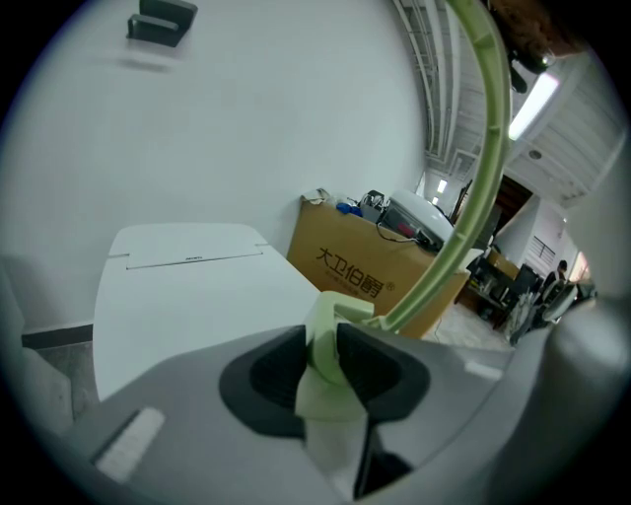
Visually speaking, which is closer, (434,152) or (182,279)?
(182,279)

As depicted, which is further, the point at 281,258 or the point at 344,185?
the point at 344,185

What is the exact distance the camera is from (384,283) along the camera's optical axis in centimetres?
55.4

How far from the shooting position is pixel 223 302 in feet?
0.70

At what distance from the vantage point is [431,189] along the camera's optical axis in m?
3.65

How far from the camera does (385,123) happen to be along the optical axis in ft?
3.17

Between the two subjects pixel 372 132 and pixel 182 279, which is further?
pixel 372 132

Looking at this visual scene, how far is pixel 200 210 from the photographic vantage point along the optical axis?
435 millimetres

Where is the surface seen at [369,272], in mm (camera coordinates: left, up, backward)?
(-206, -85, -588)

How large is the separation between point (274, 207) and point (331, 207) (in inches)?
10.61

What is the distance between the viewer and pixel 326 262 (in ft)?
2.35

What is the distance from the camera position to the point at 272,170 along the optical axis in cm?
56.9

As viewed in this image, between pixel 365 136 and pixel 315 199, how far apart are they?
26.76 inches

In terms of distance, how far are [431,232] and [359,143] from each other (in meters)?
0.76

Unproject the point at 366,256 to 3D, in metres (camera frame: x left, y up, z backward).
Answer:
(-0.194, -0.020, -0.590)

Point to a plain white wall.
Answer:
(218,119)

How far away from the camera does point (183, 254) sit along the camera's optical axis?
252mm

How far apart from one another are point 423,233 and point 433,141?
3262mm
